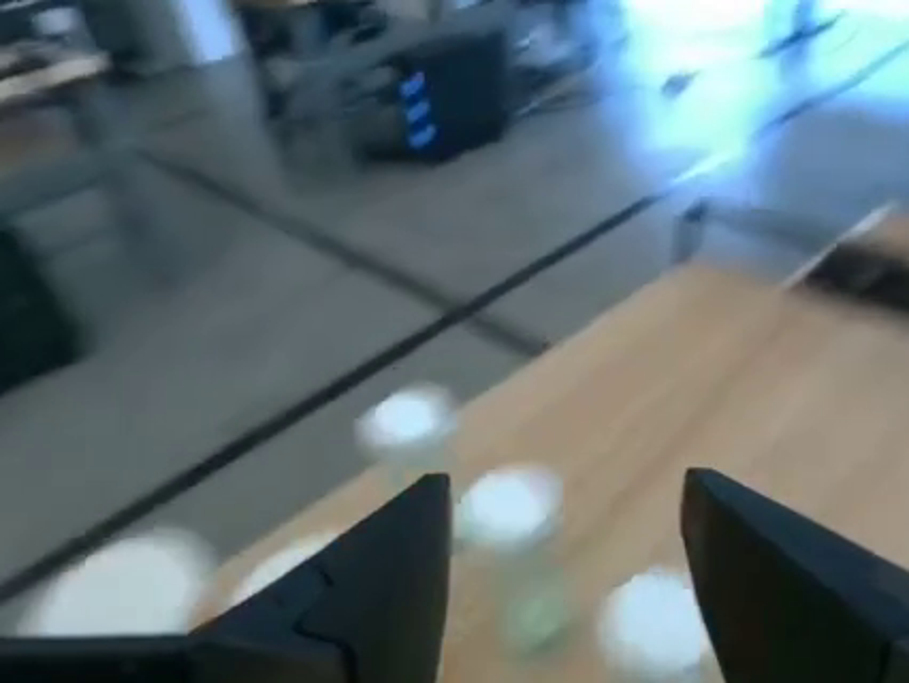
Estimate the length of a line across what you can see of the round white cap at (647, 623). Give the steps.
Real size ≈ 2.4 cm
Endpoints: (631, 579), (669, 679)
Size in pixels = √((669 − 631)² + (679 − 579)²) = 107 px
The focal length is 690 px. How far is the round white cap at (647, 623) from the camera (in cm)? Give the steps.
Distance = focal length × real size / size in pixels = 690 × 2.4 / 107 = 15.5 cm
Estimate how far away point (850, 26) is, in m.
3.995
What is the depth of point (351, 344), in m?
2.154
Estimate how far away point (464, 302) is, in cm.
226.0
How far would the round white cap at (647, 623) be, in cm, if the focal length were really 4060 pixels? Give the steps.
Distance = focal length × real size / size in pixels = 4060 × 2.4 / 107 = 91.1 cm
